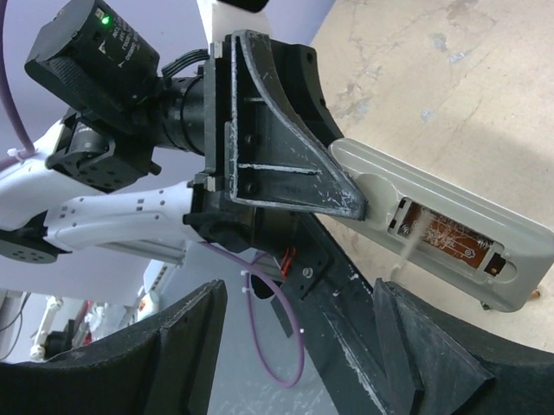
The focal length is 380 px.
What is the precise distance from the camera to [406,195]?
195 millimetres

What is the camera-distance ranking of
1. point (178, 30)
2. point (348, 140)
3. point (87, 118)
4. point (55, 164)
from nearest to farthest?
point (348, 140) < point (87, 118) < point (55, 164) < point (178, 30)

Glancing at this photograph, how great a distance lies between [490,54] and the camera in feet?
1.188

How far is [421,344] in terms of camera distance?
0.088 m

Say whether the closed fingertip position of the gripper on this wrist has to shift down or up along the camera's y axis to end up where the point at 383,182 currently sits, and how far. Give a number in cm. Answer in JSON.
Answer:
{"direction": "up", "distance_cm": 4.2}

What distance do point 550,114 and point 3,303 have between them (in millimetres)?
1277

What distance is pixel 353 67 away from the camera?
0.541 meters

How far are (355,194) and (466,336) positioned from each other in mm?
129

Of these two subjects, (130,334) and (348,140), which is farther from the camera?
(348,140)

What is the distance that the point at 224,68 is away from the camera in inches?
8.90

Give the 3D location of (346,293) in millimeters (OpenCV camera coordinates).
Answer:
(79, 97, 419)

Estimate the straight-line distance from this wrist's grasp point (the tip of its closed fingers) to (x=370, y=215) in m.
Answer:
0.079

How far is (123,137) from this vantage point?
30.2cm

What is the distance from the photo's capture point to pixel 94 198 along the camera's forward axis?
47.4cm

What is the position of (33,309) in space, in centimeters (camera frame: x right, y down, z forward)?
(-86.2, 36.5, 138.4)

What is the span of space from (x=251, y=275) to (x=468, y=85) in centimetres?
38.2

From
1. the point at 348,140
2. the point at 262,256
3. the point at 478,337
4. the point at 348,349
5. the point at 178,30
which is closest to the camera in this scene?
the point at 478,337

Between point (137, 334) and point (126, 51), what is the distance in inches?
8.43

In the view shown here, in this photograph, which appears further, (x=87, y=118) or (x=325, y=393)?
(x=325, y=393)

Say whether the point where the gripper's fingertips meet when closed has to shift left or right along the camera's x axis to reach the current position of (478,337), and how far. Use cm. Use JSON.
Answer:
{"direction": "right", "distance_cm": 3.5}

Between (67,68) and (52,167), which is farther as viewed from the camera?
(52,167)

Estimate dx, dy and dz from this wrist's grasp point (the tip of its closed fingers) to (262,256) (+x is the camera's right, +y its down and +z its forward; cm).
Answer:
(-2.9, 4.3, 40.3)

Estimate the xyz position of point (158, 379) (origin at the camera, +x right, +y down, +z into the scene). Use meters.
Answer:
(-0.025, 0.036, 0.081)

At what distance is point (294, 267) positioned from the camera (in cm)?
49.6

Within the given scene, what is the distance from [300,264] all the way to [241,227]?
100 millimetres

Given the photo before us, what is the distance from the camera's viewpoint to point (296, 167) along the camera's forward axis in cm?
21.7

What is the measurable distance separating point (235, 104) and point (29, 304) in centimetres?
147.6
